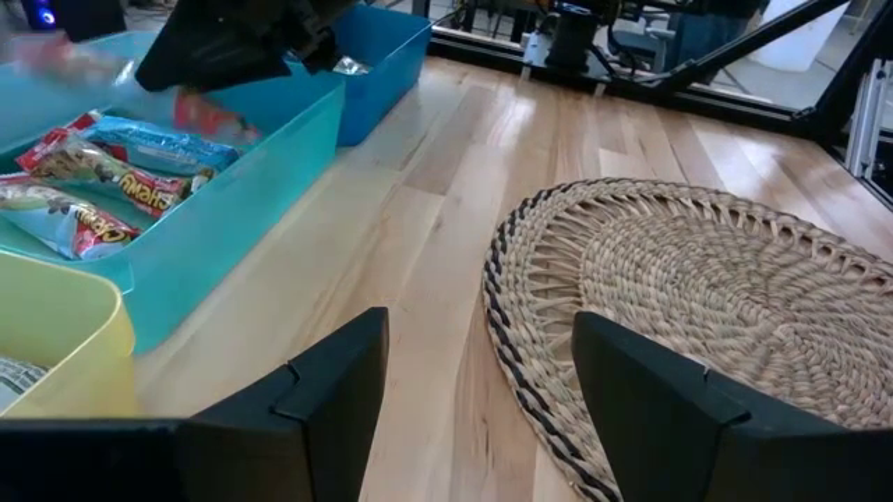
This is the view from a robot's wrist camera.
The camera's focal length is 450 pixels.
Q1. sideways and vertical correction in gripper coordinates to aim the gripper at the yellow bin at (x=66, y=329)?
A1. The gripper should go 15.9 cm left and 3.1 cm down.

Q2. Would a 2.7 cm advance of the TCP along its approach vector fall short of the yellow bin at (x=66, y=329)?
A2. Yes

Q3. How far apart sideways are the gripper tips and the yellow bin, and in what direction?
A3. 15.9 cm left, more or less.

